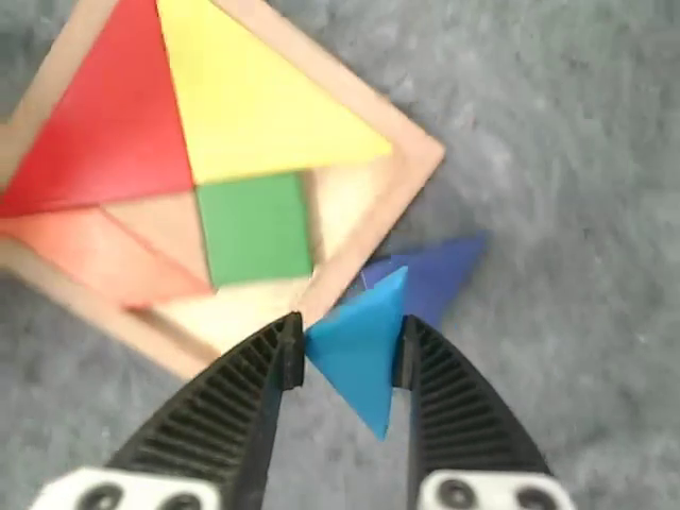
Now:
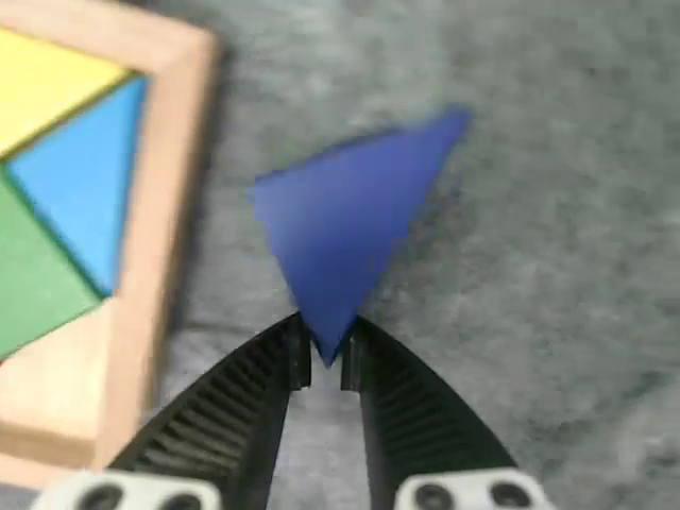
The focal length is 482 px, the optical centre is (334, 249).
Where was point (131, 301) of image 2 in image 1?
[327, 274]
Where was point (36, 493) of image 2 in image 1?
[164, 390]
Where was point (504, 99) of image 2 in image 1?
[579, 233]
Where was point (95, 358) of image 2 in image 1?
[271, 303]
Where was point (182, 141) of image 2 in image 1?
[407, 193]
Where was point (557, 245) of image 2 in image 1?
[578, 326]
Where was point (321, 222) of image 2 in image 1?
[463, 266]
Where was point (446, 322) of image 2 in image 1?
[498, 353]
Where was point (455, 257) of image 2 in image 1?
[519, 314]
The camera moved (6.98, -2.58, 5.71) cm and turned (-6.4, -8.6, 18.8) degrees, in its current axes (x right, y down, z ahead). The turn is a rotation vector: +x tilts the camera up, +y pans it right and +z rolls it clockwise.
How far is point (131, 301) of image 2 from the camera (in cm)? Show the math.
Match in image 1: (327, 274)
Lens distortion: small
Corrected for the turn = (327, 274) rotated by (6.4, 8.6, -18.8) degrees = (398, 210)
Disparity in x = 398 − 131 = 267 px
Pixels from centre = 398 − 334 = 64 px
Depth = (focal length × move right − pixels from centre × move ahead) ÷ disparity = (482 × 6.98 − 64 × 5.71) ÷ 267 = (3364.36 − 365.44) ÷ 267 = 2998.92 ÷ 267 = 11.2 cm
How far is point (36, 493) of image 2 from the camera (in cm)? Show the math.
Match in image 1: (164, 390)
Lens distortion: small
Corrected for the turn = (164, 390) rotated by (6.4, 8.6, -18.8) degrees = (286, 363)
Disparity in x = 286 − 36 = 250 px
Pixels from centre = 286 − 334 = -48 px
Depth = (focal length × move right − pixels from centre × move ahead) ÷ disparity = (482 × 6.98 − (-48) × 5.71) ÷ 250 = (3364.36 − (-274.08)) ÷ 250 = 3638.44 ÷ 250 = 14.6 cm
